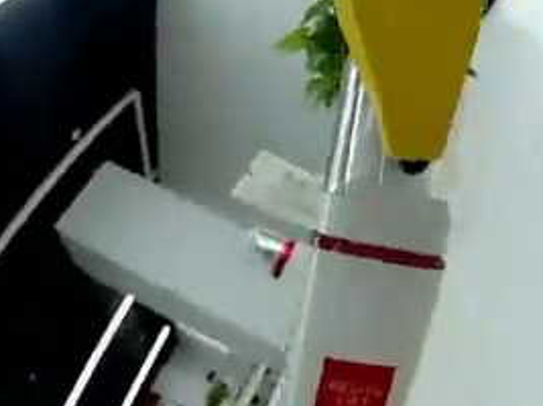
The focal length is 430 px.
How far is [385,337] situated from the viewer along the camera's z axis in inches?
3.05

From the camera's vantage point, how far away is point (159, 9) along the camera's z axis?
2.836 metres

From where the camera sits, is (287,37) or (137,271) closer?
(287,37)

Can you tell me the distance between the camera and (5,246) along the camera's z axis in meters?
2.433

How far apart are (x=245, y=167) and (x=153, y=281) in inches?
49.89

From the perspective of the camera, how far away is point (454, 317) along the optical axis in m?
0.262

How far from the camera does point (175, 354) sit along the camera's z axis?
489.5 cm

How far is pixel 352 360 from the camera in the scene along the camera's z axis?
7.9 centimetres

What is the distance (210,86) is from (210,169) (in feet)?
2.984

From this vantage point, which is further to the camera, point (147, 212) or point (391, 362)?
point (147, 212)

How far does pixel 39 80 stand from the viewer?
2366 millimetres

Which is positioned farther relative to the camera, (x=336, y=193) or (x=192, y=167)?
(x=192, y=167)

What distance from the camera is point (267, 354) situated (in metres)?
2.847

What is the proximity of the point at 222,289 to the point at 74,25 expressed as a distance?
80.03 inches

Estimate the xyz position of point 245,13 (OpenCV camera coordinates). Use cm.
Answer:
(-18.4, -122.3, 257.9)

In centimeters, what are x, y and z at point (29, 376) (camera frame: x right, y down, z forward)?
(-229.4, 154.0, 331.9)

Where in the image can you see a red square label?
(342,374)

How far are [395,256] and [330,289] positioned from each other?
0.014 meters
